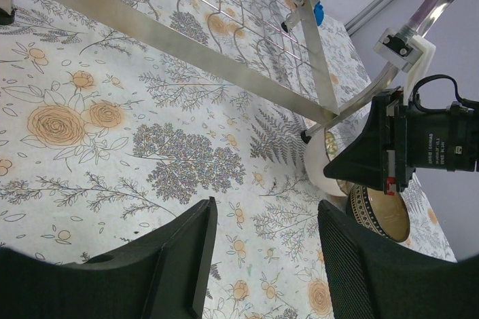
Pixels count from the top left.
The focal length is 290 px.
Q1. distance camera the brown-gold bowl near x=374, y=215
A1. 40.4 cm

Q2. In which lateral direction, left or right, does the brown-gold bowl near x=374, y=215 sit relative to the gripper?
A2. right

